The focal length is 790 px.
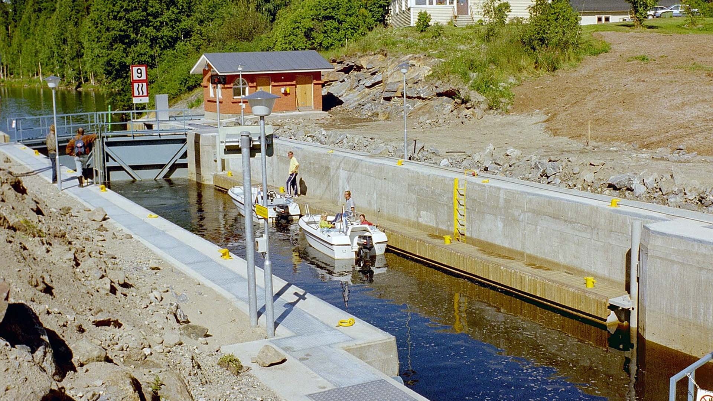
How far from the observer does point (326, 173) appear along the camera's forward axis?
1184 inches

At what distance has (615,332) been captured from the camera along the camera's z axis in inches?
654

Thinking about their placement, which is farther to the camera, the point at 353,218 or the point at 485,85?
the point at 485,85

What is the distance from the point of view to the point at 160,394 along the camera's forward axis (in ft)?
31.7

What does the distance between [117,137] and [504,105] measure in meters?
19.8

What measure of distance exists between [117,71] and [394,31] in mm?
30521

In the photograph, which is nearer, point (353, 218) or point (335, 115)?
point (353, 218)

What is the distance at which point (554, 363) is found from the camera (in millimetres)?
15219

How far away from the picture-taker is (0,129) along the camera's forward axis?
50438 millimetres

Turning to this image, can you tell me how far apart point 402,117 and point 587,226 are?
24.8 m

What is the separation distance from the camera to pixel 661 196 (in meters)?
20.6

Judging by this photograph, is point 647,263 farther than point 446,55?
No

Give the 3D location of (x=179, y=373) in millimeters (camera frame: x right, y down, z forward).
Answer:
(-2402, 2342, 10648)

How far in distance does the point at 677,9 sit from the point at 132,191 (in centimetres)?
5508

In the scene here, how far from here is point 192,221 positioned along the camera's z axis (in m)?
29.6

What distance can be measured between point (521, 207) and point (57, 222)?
11568 mm

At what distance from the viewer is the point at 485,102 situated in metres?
39.3

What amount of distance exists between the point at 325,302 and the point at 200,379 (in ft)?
14.3

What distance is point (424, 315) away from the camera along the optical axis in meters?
18.0

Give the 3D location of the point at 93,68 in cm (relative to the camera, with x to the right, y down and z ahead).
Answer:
(-2596, -1304, 7744)

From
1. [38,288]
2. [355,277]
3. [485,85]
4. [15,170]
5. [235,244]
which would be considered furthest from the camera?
[485,85]

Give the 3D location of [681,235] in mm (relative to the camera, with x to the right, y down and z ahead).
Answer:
(6223, 680, 15062)

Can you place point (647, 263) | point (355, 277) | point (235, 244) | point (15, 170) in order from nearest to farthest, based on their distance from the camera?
point (647, 263)
point (355, 277)
point (235, 244)
point (15, 170)
